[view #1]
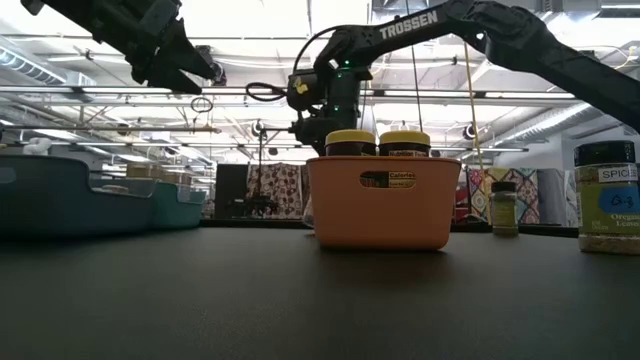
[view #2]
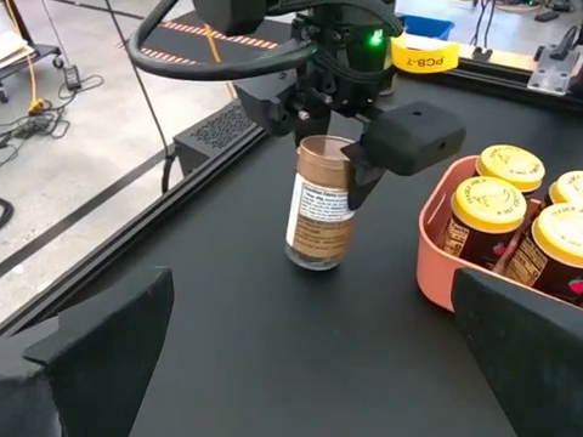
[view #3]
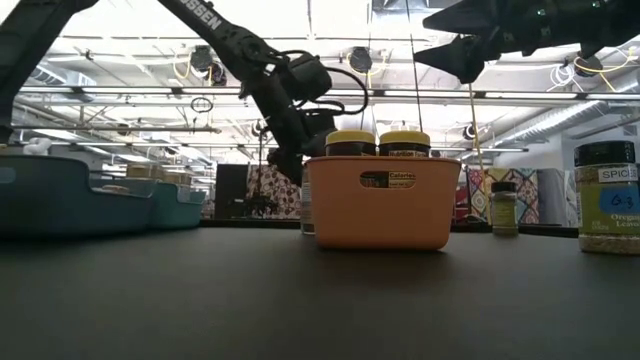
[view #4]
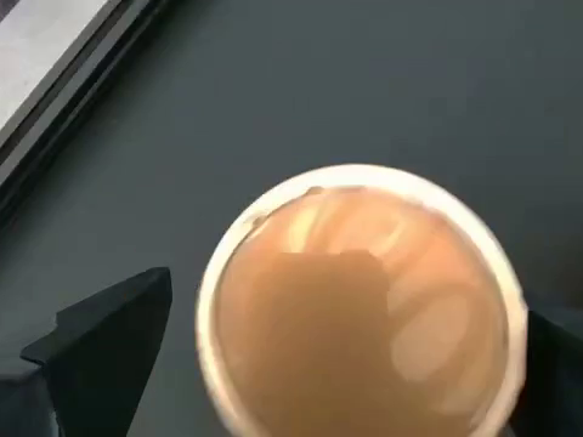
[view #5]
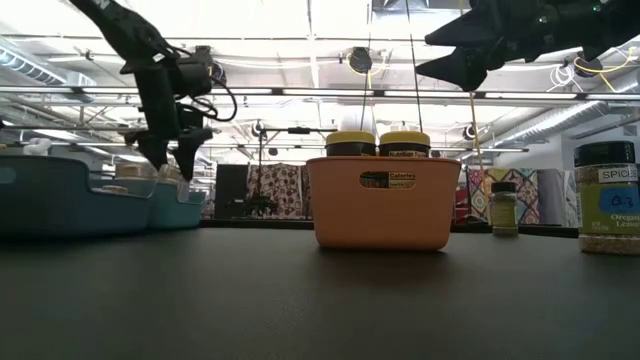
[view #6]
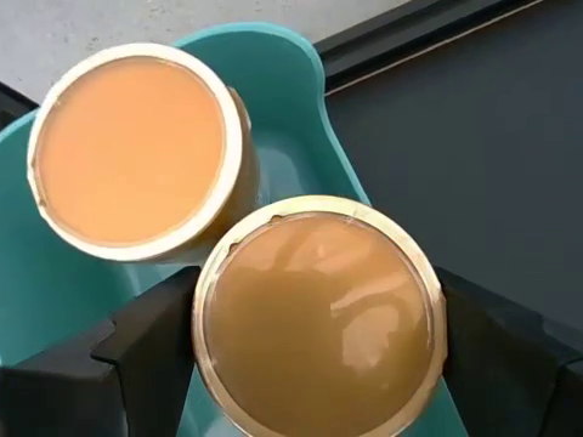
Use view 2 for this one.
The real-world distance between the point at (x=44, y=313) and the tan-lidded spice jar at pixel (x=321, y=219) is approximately 26.3 centimetres.
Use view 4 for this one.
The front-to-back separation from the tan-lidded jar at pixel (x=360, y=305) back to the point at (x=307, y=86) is 12.5 centimetres.
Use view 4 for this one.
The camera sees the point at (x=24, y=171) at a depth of 18.6 centimetres.
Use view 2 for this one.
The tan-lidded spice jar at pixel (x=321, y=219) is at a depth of 33.7 centimetres.
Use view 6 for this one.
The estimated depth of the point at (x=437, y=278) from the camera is 9.8 centimetres.
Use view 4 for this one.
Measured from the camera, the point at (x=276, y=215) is 7.9 centimetres away.
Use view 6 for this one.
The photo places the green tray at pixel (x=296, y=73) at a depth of 14.9 centimetres.
